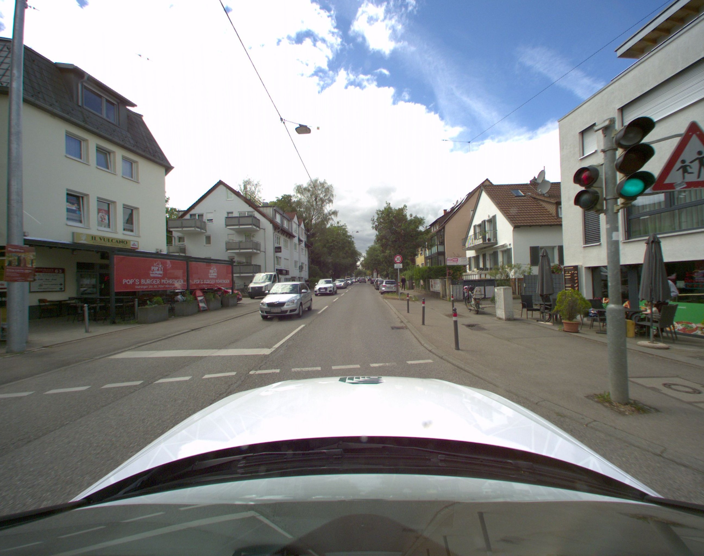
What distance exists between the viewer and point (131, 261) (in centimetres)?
1050

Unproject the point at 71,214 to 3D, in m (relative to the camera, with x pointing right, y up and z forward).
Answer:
(-14.02, 2.99, 12.92)

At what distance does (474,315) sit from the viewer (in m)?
10.6

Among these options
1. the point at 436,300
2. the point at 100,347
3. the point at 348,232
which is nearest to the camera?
the point at 100,347

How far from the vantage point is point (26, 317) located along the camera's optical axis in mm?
6229

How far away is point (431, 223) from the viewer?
3945cm

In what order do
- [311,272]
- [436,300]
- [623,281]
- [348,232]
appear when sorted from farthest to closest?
[348,232]
[311,272]
[623,281]
[436,300]

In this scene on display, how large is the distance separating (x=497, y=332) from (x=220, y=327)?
875 centimetres

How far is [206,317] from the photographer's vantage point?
11.4 metres

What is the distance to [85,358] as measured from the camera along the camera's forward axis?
5.60 m

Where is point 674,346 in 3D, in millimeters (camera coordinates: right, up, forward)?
(7221, -1571, 5991)

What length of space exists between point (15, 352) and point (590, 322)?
16215mm

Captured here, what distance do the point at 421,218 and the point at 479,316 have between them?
12664mm

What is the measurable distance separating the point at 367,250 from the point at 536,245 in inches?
1442

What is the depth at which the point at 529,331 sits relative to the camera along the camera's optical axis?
23.8ft

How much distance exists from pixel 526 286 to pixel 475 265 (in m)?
12.6

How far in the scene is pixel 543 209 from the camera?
62.0ft

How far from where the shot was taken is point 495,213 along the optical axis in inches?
806

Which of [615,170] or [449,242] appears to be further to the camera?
[449,242]

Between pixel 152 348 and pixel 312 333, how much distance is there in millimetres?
3857

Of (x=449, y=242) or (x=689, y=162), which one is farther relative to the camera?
(x=449, y=242)

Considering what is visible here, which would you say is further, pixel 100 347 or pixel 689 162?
pixel 100 347

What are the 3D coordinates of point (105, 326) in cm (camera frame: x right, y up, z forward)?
(-885, -175, 927)
